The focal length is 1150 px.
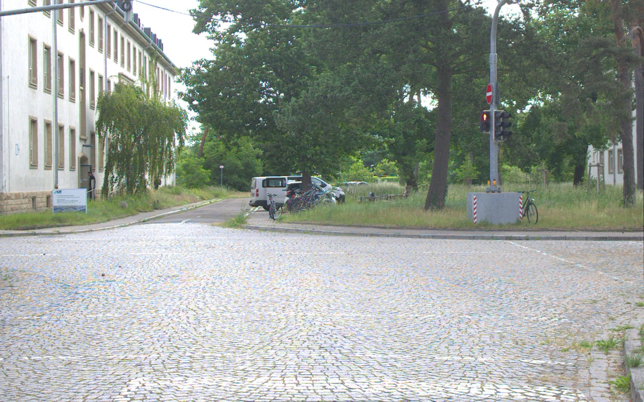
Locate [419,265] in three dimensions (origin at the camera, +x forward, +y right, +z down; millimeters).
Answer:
(19985, 1734, 1193)

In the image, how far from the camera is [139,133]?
2544 inches

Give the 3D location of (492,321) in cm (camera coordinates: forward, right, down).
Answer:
(1249, 188, 134)

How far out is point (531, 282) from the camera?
17.1 metres

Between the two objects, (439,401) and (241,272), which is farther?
(241,272)

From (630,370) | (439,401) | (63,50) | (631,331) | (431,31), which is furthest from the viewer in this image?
(63,50)

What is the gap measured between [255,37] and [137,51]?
27371 millimetres

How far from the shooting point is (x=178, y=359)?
9638 mm

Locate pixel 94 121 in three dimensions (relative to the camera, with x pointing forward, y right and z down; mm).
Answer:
(62244, -12236, -4051)

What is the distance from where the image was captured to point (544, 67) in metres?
35.9

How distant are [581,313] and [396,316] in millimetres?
2278

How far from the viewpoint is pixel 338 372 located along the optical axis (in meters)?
8.91

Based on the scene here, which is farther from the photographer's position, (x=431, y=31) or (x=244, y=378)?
(x=431, y=31)

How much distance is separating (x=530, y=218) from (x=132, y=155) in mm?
35038

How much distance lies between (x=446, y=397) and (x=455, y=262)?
12.8 metres

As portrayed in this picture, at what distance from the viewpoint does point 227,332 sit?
11.2 meters

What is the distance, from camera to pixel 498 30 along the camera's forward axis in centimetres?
3613

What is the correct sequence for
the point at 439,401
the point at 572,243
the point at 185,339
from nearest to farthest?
the point at 439,401 → the point at 185,339 → the point at 572,243

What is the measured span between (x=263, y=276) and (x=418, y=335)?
6.64m

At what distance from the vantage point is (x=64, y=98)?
177 feet

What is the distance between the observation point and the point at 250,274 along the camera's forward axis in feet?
58.8

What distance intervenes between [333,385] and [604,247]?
17.8 meters

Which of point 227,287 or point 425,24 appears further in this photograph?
point 425,24
